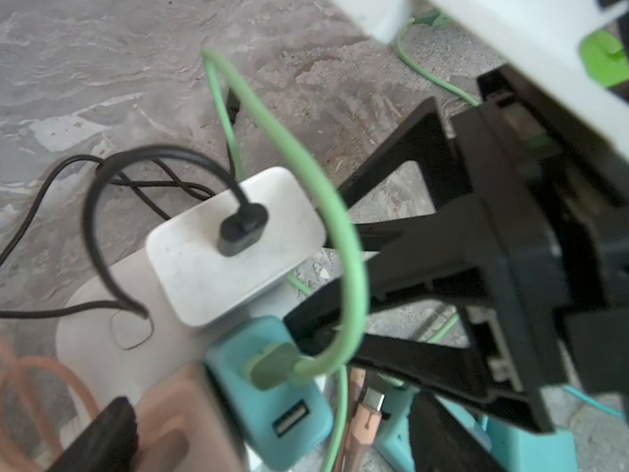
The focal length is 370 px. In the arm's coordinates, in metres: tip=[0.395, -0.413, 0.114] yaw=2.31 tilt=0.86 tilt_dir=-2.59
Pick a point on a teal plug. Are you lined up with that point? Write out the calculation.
Teal plug: at (284, 416)
Going straight down, the gripper lands at: (254, 402)
Gap right in the image ≈ 0.010 m
Gap up in the image ≈ -0.004 m
Image right, in the arm's axes = (cos(yaw), sin(yaw)) = (cos(2.31), sin(2.31)) = (-0.674, 0.739)
Image up, in the arm's axes = (-sin(yaw), cos(yaw)) = (-0.739, -0.674)
Move = gap right · image right + gap up · image up = 0.010 · (-0.674, 0.739) + (-0.004) · (-0.739, -0.674) = (-0.004, 0.010) m
Target = tip + move = (0.395, -0.413) + (-0.004, 0.010) = (0.391, -0.403) m
Distance to move = √((-0.004)² + 0.010²) = 0.011 m
Lined up (within 0.02 m)? 0.011 < 0.02, so yes
